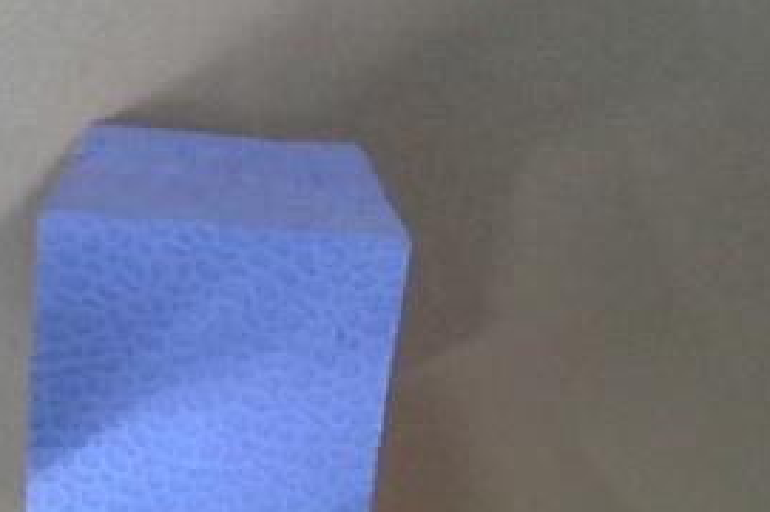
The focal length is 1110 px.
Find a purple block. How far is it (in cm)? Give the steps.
Location: (220, 271)
Edges: (36, 329), (390, 352)
Span in the image = sqrt((390 - 36)^2 + (352 - 329)^2) = 355 px
Actual span ≈ 5.8 cm
Depth = focal length * actual span / span in the image = 1110 * 5.8 / 355 = 18.1 cm
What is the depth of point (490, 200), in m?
0.241
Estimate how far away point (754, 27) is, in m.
0.232
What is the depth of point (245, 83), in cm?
23.1
